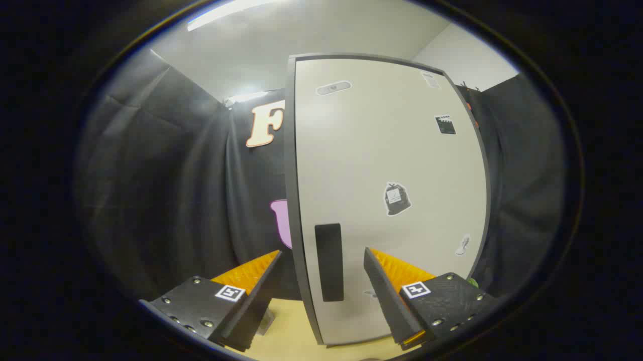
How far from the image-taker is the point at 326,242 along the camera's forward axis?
8.24 inches

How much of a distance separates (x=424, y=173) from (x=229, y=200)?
0.793 meters

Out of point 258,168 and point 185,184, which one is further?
point 258,168

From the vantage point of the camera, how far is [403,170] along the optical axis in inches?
8.41

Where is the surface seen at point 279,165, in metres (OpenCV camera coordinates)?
(-0.221, -0.117, 0.757)

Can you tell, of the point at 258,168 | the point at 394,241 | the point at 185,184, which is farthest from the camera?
the point at 258,168

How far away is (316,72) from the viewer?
0.233 meters

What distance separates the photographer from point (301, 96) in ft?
0.749

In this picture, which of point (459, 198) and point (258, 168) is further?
point (258, 168)

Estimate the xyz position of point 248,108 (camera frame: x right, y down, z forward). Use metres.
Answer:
(-0.485, -0.567, 0.834)

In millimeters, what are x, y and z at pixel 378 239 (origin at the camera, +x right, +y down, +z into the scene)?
(72, 82, 207)

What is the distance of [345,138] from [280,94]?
0.936 meters

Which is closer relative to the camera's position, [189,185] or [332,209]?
[332,209]

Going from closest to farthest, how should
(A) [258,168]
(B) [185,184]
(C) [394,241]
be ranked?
(C) [394,241], (B) [185,184], (A) [258,168]

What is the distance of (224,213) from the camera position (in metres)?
0.671

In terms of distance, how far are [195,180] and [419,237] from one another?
77.6cm

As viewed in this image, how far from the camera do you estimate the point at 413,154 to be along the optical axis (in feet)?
0.706

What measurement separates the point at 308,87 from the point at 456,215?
34.6 cm

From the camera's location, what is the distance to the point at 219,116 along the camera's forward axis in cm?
69.0

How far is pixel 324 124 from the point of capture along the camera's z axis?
8.78 inches

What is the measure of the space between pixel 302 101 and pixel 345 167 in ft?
0.468

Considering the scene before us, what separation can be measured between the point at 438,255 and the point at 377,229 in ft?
0.423

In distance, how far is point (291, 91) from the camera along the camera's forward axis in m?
0.227
